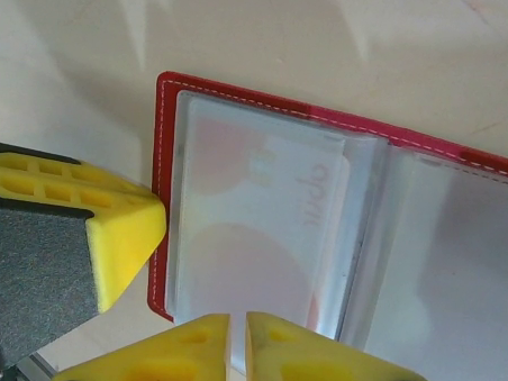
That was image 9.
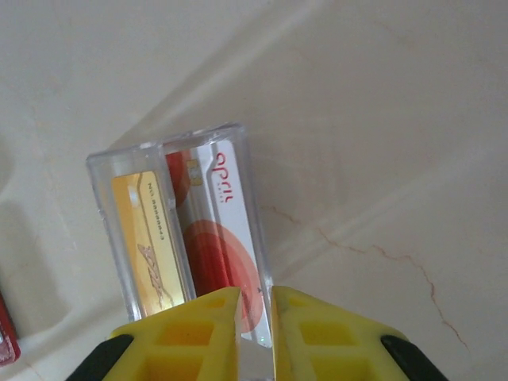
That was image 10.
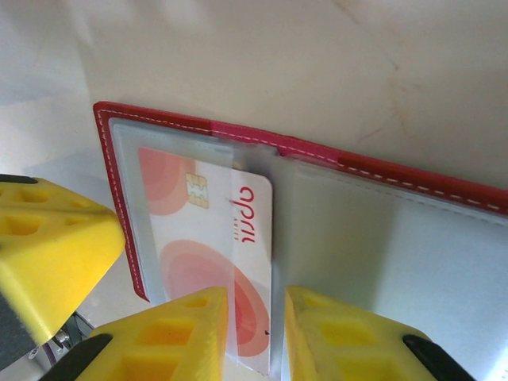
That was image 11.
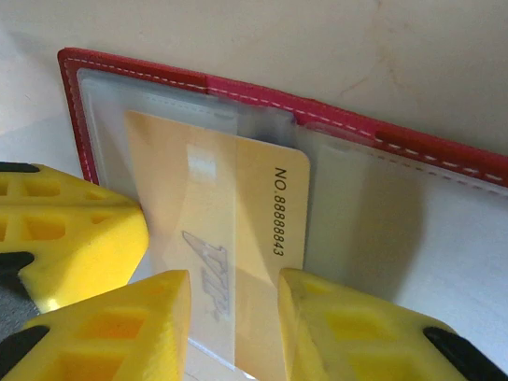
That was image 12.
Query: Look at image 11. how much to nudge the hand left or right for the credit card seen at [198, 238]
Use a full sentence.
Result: The TCP must translate sideways to align with the credit card seen at [198, 238], by 2.1 cm to the left.
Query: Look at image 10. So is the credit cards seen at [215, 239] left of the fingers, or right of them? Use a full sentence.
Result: To bring the tool in line with the credit cards seen at [215, 239], nudge it left.
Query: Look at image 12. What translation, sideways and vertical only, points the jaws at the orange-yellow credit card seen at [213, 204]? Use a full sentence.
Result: You point straight at the orange-yellow credit card seen at [213, 204] after moving 0.6 cm to the left and 1.7 cm up.
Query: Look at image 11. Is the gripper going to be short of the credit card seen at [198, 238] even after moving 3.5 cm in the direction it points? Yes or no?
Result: No.
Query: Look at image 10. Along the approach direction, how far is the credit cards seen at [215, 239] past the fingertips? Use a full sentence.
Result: The gripper's remaining advance to be level with the credit cards seen at [215, 239] is 4.1 cm.
